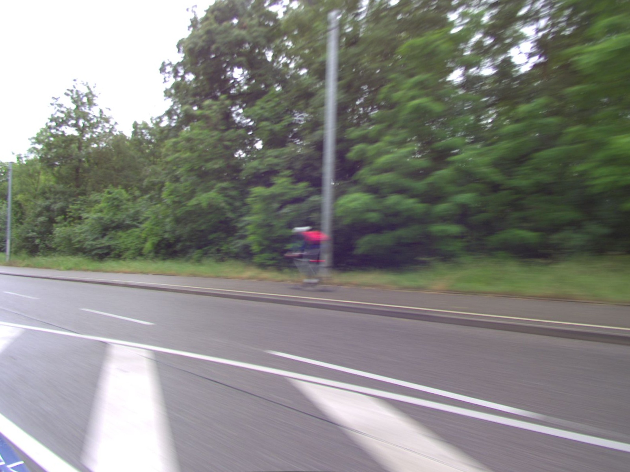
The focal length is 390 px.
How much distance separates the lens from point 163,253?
21387mm

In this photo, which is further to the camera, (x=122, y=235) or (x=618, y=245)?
(x=122, y=235)

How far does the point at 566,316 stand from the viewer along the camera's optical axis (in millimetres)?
6763

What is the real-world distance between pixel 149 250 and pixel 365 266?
1269cm

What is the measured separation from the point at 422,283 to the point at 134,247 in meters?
18.4

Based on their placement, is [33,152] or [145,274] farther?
[33,152]

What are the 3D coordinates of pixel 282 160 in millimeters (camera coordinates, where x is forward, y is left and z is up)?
(17061, 1443, 3219)

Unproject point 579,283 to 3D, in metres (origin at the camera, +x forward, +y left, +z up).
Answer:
(8.54, -5.54, -0.98)

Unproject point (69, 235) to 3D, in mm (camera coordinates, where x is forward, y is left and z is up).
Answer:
(26710, 17203, 38)

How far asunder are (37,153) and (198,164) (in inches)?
1285

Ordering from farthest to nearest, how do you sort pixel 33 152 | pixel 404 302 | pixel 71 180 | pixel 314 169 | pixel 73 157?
1. pixel 33 152
2. pixel 71 180
3. pixel 73 157
4. pixel 314 169
5. pixel 404 302

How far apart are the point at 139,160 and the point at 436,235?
34.1 m

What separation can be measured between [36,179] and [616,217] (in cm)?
5030

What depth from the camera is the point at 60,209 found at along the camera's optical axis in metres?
32.9

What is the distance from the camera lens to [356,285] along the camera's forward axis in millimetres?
9805

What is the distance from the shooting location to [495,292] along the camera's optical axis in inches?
364

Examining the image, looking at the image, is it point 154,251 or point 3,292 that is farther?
point 154,251

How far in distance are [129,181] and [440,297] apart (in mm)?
30569

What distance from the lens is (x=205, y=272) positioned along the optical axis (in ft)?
53.2

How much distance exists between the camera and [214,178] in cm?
2125

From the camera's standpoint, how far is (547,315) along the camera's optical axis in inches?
269

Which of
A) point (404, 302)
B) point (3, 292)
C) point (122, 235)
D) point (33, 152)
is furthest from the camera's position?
point (33, 152)

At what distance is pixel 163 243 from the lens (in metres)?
21.3
